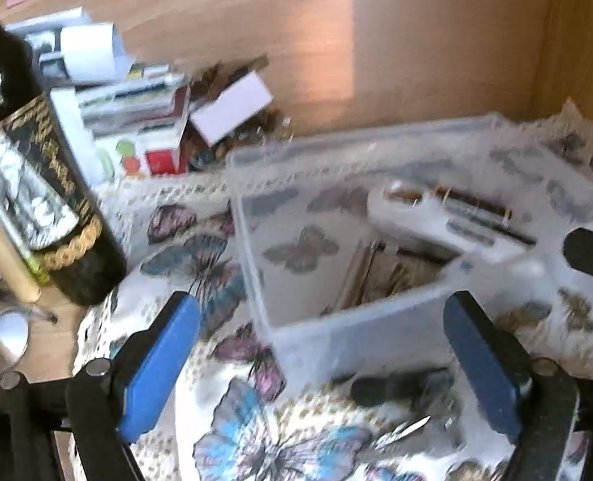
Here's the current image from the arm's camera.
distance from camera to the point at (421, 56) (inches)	14.1
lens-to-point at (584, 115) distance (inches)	13.0
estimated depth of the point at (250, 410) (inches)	7.1
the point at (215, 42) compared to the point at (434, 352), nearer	point at (434, 352)
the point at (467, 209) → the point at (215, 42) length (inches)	11.6
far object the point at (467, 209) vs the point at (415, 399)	point at (467, 209)
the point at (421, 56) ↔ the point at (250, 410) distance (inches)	16.0
